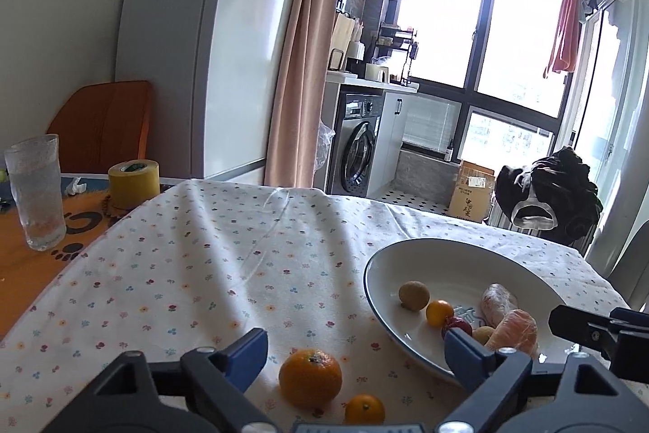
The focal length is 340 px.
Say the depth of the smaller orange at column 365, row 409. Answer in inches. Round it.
Approximately 7 inches.
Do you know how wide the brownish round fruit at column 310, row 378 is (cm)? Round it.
I'd say 4 centimeters.
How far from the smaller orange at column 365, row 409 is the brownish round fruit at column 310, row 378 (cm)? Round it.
I get 4 centimeters.
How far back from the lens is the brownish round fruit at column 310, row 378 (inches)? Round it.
It's 7 inches away.
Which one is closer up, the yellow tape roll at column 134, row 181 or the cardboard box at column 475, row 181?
The yellow tape roll is nearer the lens.
